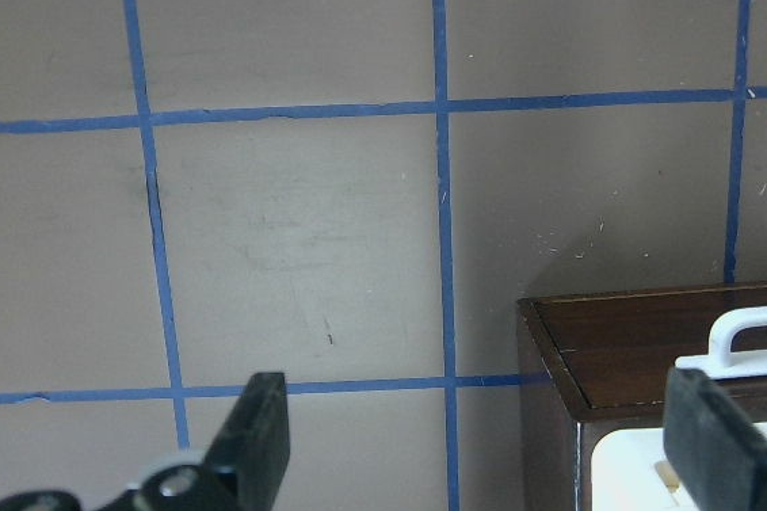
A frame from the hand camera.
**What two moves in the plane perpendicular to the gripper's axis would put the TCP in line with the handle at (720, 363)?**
right 0.157 m, then down 0.089 m

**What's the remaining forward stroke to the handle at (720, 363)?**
about 0.208 m

